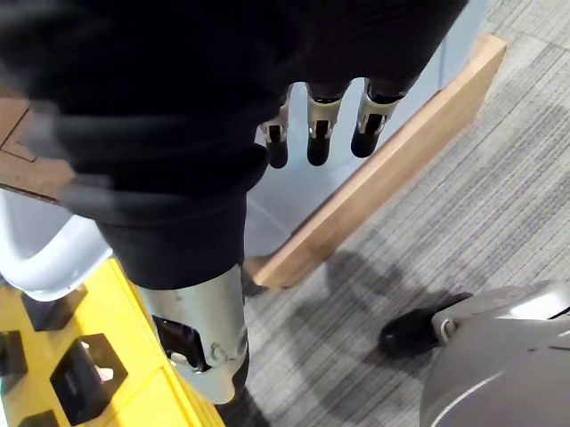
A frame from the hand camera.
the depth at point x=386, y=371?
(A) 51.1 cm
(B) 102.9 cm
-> (A) 51.1 cm
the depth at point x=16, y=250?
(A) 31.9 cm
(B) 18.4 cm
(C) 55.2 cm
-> (B) 18.4 cm
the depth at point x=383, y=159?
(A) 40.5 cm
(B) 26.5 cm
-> (A) 40.5 cm
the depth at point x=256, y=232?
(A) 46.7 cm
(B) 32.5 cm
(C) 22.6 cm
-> (B) 32.5 cm
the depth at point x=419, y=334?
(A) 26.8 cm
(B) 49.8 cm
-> (B) 49.8 cm
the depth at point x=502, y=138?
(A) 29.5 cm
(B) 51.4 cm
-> (B) 51.4 cm
